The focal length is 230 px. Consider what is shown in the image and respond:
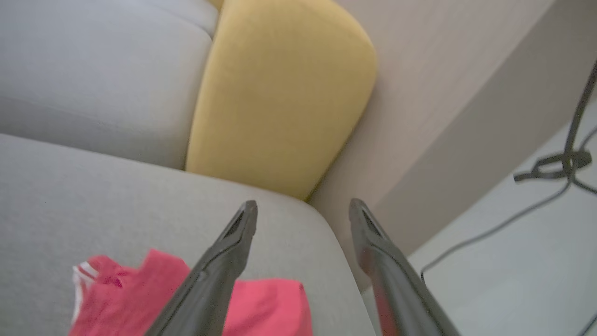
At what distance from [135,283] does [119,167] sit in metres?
0.21

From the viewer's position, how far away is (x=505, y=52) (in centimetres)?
30.8

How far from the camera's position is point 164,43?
789 mm

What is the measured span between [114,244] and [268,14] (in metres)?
0.37

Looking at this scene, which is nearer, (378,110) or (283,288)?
(283,288)

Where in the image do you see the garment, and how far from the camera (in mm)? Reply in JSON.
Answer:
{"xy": [271, 308], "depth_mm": 232}

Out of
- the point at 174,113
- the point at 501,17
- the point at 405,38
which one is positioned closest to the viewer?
the point at 501,17

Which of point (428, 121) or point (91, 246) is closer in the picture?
point (91, 246)

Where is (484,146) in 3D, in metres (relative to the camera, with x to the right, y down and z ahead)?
(0.344, -0.040, 0.421)

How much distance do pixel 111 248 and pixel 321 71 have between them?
0.39 meters

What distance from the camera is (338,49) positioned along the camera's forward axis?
15.79 inches

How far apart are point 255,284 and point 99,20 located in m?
0.89

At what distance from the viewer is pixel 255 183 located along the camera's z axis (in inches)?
21.44

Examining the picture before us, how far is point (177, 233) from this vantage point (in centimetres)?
27.8

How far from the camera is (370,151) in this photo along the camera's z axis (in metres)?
0.46

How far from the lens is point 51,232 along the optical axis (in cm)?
21.5

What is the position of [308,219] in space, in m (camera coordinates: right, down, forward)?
(0.020, 0.097, 0.437)

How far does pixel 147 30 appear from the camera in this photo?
793 mm
